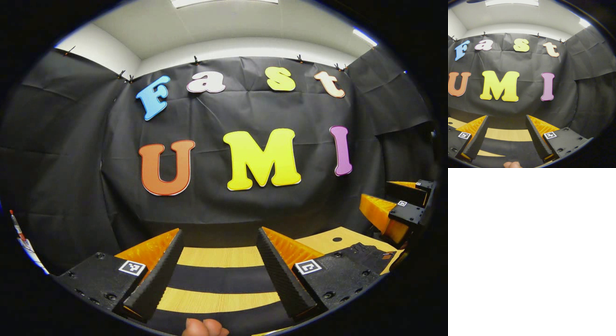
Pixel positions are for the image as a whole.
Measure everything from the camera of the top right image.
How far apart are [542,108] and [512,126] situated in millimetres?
455

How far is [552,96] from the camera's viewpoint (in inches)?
39.77

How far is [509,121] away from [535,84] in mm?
610

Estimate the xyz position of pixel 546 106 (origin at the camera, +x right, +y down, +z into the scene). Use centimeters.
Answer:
(20.9, 32.4, 97.2)

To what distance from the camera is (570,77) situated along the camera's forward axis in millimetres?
1164

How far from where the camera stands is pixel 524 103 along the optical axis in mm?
876

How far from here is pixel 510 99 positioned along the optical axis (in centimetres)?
83.1

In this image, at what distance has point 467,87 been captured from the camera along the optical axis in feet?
2.261

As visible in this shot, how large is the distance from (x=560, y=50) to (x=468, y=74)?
153.6 centimetres

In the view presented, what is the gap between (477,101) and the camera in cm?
69.5

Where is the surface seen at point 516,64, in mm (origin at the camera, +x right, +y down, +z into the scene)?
(-181, -294, 951)

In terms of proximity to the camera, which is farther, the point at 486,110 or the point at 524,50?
the point at 524,50

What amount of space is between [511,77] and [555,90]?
624 mm

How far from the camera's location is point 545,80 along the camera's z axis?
1.021 m

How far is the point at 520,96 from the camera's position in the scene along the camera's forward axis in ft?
2.883

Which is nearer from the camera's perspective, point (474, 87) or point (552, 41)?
point (474, 87)

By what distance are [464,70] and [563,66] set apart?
146.2cm

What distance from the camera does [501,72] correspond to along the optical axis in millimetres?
866

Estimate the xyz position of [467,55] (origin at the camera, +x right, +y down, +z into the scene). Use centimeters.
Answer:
(-85.8, -51.1, 75.3)

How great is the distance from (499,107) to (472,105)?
1.153ft
